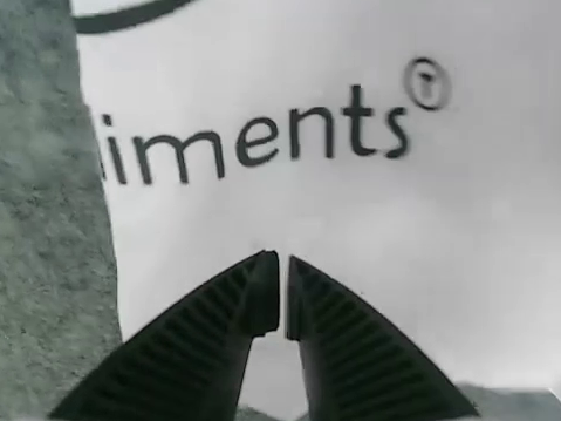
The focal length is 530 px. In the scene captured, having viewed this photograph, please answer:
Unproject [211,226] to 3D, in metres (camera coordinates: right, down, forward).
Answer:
(-0.021, 0.005, 0.160)

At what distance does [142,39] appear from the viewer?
5.24 inches

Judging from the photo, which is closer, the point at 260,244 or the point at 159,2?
the point at 159,2

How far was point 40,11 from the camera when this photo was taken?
13.4cm

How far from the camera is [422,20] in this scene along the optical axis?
125mm

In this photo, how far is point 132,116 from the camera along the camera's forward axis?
14.4cm

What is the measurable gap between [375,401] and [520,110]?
8.8 centimetres

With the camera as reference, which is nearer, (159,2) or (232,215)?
(159,2)

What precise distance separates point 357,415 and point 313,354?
0.018 m

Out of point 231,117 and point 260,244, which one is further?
point 260,244

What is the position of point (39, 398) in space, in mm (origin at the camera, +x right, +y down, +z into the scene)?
(-93, 72, 216)

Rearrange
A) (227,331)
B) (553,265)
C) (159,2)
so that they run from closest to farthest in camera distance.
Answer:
1. (227,331)
2. (159,2)
3. (553,265)

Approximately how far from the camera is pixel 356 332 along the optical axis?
10.4cm

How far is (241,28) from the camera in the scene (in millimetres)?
129

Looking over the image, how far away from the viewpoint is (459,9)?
0.123 m

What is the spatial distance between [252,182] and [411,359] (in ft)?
0.240

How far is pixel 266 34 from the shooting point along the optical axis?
12.9 centimetres

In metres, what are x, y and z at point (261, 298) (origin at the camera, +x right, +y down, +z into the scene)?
(-0.004, 0.020, 0.121)

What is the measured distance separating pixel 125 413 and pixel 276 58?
8.7 centimetres

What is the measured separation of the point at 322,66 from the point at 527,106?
0.055 metres

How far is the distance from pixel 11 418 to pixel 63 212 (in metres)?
0.109

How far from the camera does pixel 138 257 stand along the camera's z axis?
169 millimetres

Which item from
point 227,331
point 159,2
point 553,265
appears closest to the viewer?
point 227,331
